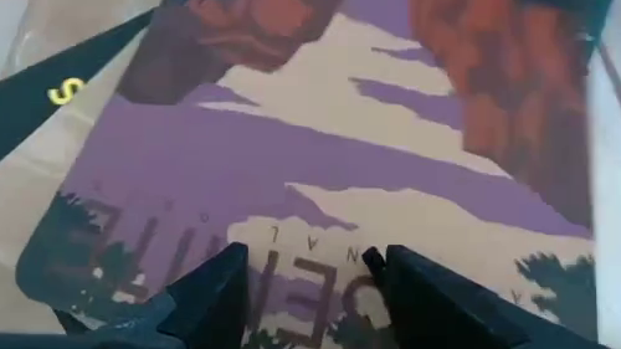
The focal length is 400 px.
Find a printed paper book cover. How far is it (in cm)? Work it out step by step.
Pixel: (344, 114)
Opposite edges: (61, 188), (588, 188)
Size in pixels = 588 − 61 = 527 px
Real size ≈ 16.4 cm
Depth = focal length × real size / size in pixels = 400 × 16.4 / 527 = 12.4 cm
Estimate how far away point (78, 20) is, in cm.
18.1
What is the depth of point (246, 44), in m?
0.142
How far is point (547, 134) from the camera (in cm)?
13.3
